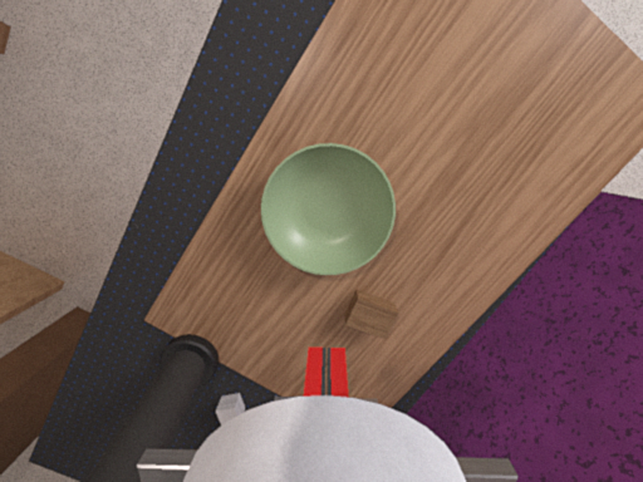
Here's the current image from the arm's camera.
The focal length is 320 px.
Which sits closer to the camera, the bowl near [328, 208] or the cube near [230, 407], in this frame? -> Going with the bowl.
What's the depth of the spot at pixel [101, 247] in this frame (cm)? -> That's 137.9 centimetres.
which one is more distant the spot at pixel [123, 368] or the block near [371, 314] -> The spot at pixel [123, 368] is further away.
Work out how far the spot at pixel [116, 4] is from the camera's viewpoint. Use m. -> 1.106 metres, roughly.
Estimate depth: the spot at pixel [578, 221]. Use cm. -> Approximately 69.2 centimetres.
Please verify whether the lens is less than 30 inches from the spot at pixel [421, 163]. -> Yes.
